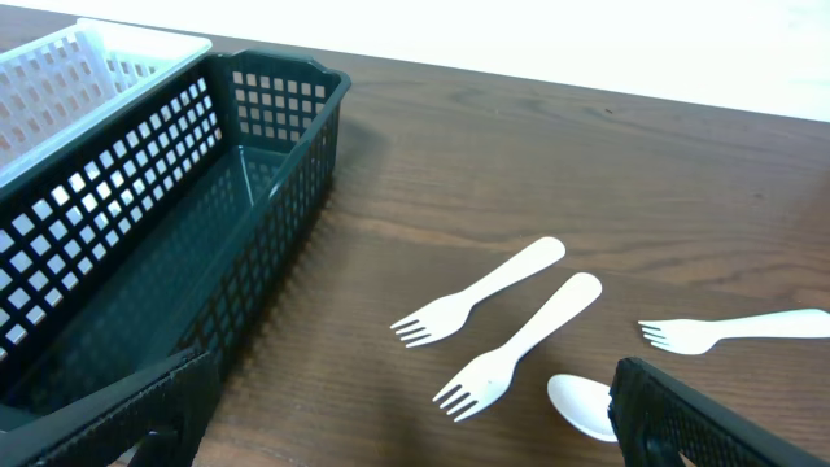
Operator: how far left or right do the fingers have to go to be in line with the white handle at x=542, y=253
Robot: The lateral move that lines the hand up with the white handle at x=542, y=253 is 0.101 meters right.
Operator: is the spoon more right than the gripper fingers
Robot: yes
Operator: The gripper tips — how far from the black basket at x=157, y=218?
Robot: The distance from the fingertips to the black basket at x=157, y=218 is 0.286 meters.
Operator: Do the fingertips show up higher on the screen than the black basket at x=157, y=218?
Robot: No.
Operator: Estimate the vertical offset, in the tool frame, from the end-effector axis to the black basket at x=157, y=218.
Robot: The up/down offset of the black basket at x=157, y=218 from the tool axis, in the gripper's own frame, is 0.048 meters down.
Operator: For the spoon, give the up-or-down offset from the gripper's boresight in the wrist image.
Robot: Measured in the wrist cam image, the spoon's vertical distance from the end effector's aim line is 0.118 meters down.
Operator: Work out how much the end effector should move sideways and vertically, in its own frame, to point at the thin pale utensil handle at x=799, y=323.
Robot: To center the thin pale utensil handle at x=799, y=323 on the tool axis, the gripper moves 0.277 meters right and 0.113 meters down.
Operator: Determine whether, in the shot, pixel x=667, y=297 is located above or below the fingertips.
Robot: In the shot, pixel x=667, y=297 is above the fingertips.
